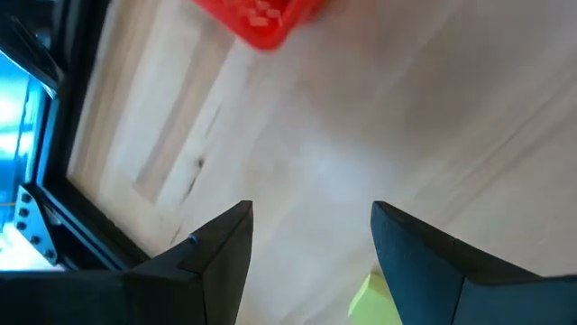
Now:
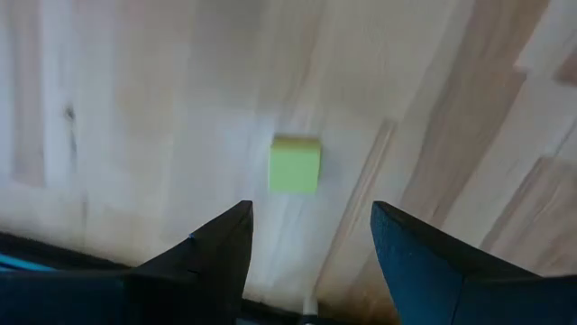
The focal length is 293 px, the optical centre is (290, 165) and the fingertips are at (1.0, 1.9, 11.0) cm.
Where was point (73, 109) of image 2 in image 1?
[204, 161]
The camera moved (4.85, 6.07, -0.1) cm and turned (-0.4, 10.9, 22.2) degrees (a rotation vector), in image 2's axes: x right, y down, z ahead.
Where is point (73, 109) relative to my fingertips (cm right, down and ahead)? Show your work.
Same point in image 1: (204, 161)
Lens distortion: small
Corrected for the turn = (204, 161) rotated by (0.4, -10.9, -22.2) degrees = (146, 205)
Parallax in y = 205 - 109 = 96 px
Pixels from centre = 205 - 165 = 40 px
Depth = (focal length * move down - pixels from centre * move ahead) / parallax = (293 * 6.07 - 40 * (-0.1)) / 96 = (1778.51 - (-4)) / 96 = 1782.51 / 96 = 18.6 cm
Right of the camera ≈ -14.0 cm
Down from the camera ≈ -3.6 cm
From the fingertips = (right, down, depth) - fingertips = (-14.0, -3.6, 18.6) - (1.0, 1.9, 11.0) = (-15.0, -5.5, 7.6) cm
Between the fingers? no
